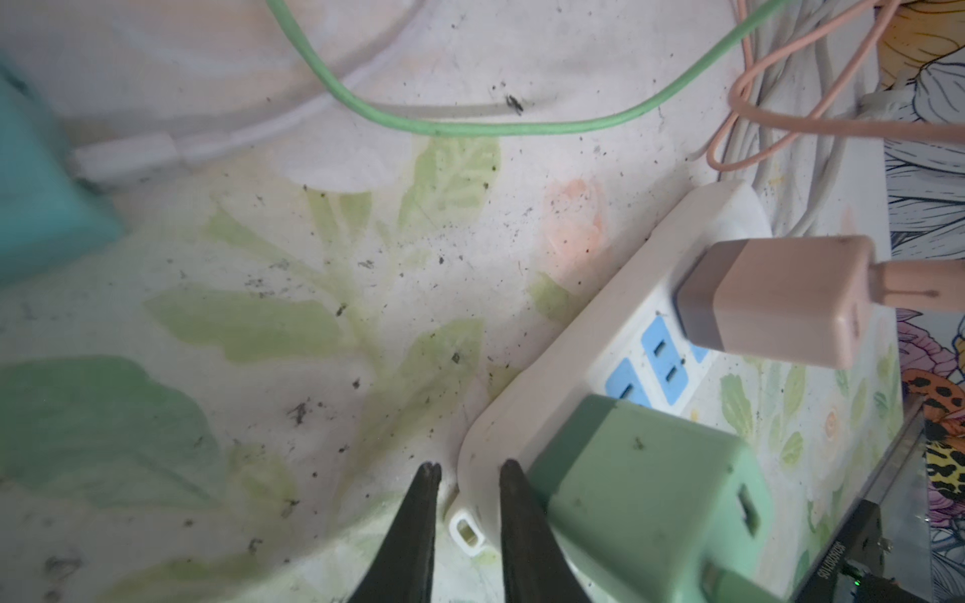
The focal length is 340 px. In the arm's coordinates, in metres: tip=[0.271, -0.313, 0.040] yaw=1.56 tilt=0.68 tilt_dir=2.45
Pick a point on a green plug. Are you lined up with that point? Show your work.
Green plug: at (652, 501)
Spot straight below the gripper: (430, 448)
Error right in the image ≈ 0.027 m
Error up in the image ≈ 0.006 m (measured parallel to the ground, though from here the point appears below the landing spot)
Image right, in the arm's axes = (cos(yaw), sin(yaw)) = (cos(1.56), sin(1.56)) = (0.011, 1.000)
Image up, in the arm's axes = (-sin(yaw), cos(yaw)) = (-1.000, 0.011)
Move = error right × image right + error up × image up = 0.027 × (0.011, 1.000) + 0.006 × (-1.000, 0.011) = (-0.006, 0.027) m
New position = tip + move = (0.271, -0.313) + (-0.006, 0.027) = (0.265, -0.286) m
Length of the move = √((-0.006)² + 0.027²) = 0.028 m
Lined up (within 0.02 m)? 0.028 ≥ 0.02, so no
